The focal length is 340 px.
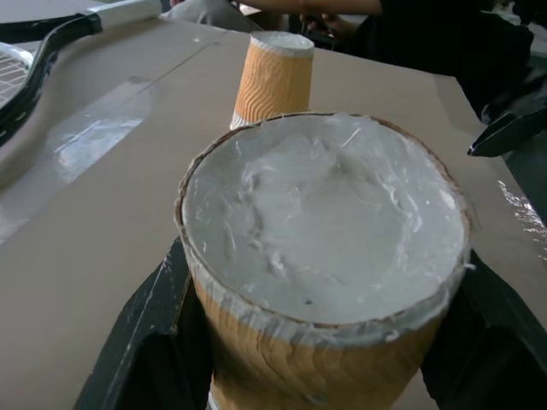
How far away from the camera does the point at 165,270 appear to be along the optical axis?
69mm

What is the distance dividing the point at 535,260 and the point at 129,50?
0.442 m

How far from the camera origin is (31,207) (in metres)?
0.189

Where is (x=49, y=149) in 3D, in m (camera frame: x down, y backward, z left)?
(-0.039, -0.231, 0.156)

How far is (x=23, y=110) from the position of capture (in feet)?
0.742

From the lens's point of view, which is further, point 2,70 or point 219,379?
point 2,70

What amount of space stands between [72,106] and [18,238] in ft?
0.504

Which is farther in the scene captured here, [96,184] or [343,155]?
[96,184]

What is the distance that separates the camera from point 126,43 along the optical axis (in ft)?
1.353

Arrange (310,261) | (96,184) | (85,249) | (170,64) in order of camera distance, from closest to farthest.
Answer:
(310,261), (85,249), (96,184), (170,64)

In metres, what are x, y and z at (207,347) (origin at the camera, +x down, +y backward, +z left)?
(0.029, -0.068, 0.014)

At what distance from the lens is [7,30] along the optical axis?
0.288m

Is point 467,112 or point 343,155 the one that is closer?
point 343,155

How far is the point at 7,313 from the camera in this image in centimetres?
13.9

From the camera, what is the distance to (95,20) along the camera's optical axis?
359 millimetres

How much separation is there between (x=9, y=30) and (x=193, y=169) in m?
0.341

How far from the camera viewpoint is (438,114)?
372mm

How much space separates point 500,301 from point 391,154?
0.115 ft

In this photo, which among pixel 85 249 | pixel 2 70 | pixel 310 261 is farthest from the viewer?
pixel 2 70

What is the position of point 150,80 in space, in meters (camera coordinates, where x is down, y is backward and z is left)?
(-0.129, -0.341, 0.126)

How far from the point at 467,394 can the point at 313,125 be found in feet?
0.208

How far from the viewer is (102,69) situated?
0.345 m
